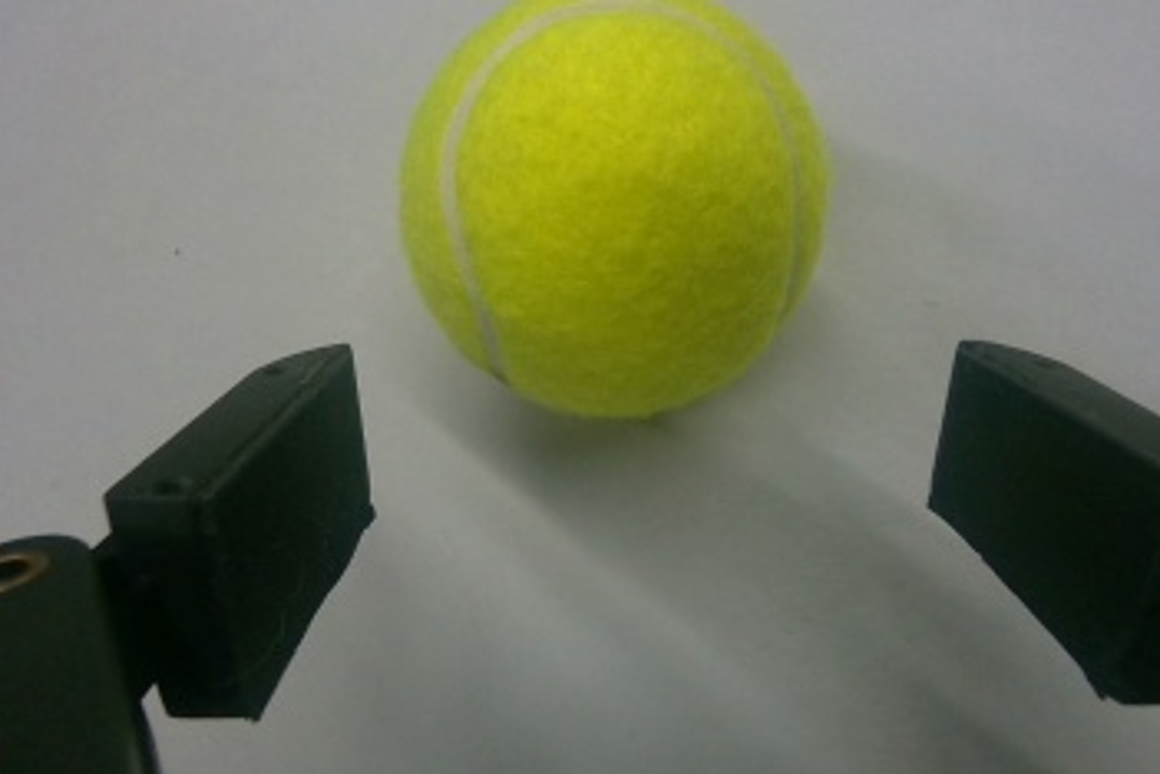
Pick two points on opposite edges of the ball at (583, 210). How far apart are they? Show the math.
Actual size ~ 5.9 cm
Edge pixels: (401, 210), (824, 210)
Size in pixels = 824 - 401 = 423 px
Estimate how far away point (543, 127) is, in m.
0.08
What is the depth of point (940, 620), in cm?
11.1
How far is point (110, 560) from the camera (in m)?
0.07
